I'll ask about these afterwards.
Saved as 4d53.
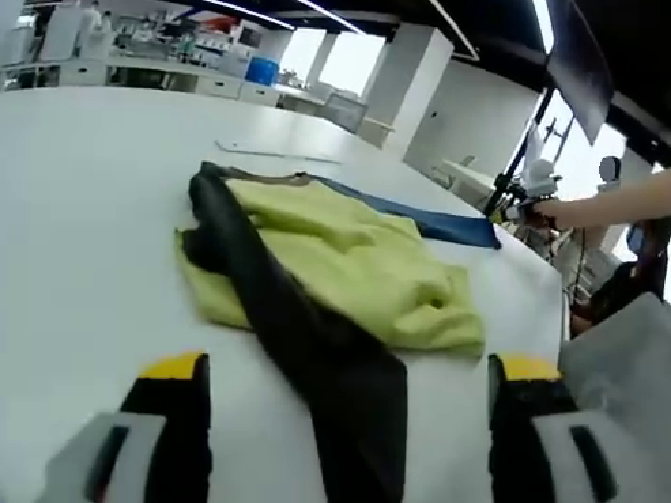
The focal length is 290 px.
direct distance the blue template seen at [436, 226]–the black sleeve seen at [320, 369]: 387 mm
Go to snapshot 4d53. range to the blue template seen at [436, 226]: 485 mm
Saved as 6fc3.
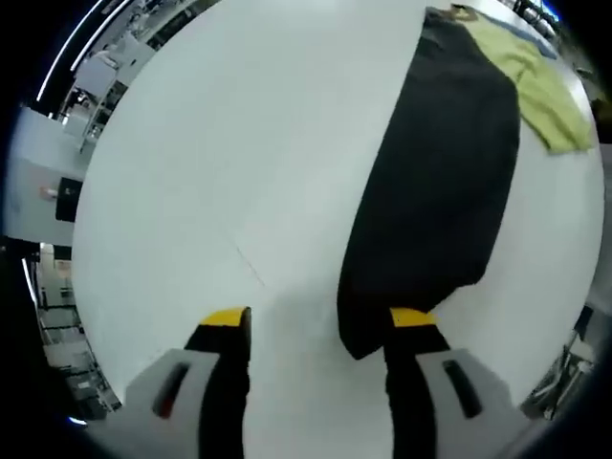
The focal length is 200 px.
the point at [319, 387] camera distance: 131 mm
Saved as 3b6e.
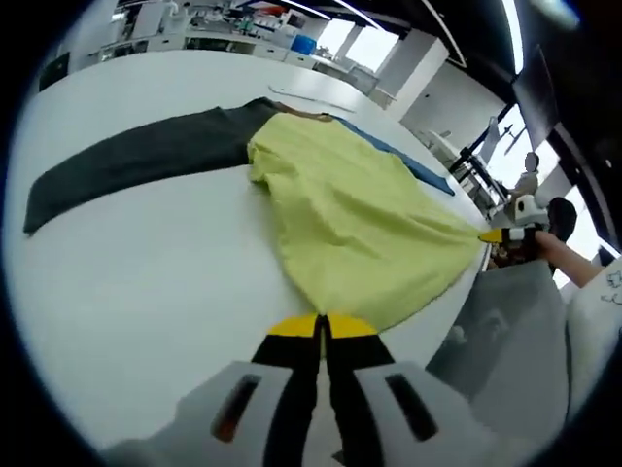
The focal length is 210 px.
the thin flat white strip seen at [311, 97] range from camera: 485 mm
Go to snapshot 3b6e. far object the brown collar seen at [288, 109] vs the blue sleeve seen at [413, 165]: The blue sleeve
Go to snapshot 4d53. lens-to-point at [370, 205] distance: 455 mm
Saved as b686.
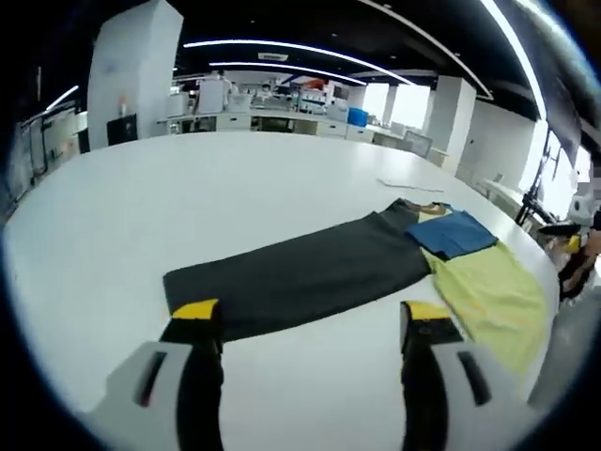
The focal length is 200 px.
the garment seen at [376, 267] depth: 228 mm
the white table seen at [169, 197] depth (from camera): 287 mm
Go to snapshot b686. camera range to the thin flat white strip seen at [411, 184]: 545 mm
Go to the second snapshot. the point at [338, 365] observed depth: 131 mm
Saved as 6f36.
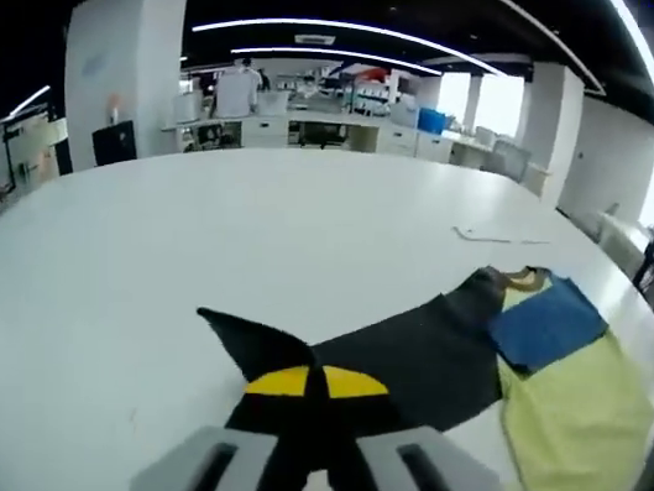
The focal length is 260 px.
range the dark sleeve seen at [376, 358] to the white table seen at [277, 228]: 256 mm
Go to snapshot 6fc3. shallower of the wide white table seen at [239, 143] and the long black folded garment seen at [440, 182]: The long black folded garment
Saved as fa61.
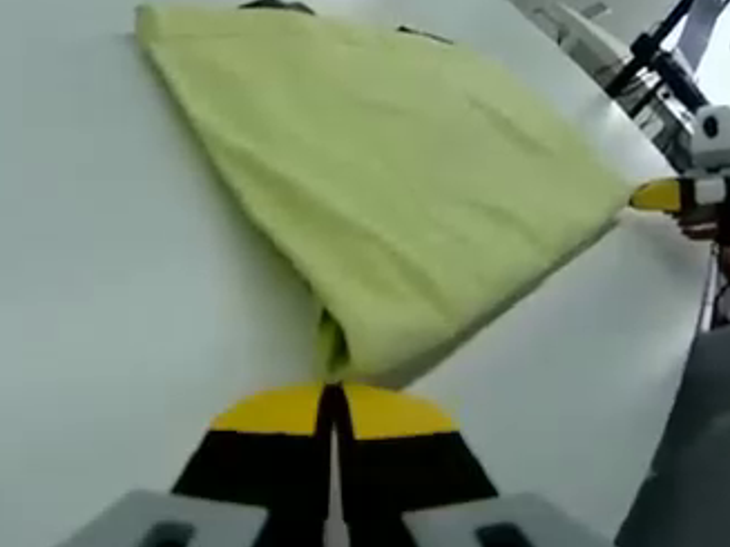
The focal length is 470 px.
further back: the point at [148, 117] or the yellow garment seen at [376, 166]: The yellow garment seen at [376, 166]
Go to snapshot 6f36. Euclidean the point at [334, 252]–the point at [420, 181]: 480 mm
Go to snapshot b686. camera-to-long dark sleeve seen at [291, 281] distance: 195 mm
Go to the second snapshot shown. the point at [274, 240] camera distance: 161 mm
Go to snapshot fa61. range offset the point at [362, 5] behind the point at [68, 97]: 213 mm
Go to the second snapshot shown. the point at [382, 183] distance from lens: 142 mm
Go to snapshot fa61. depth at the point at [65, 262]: 118 mm
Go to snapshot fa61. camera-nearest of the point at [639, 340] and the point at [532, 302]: The point at [532, 302]
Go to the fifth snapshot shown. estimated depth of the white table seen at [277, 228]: 404 mm
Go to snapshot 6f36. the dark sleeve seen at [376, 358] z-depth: 220 mm
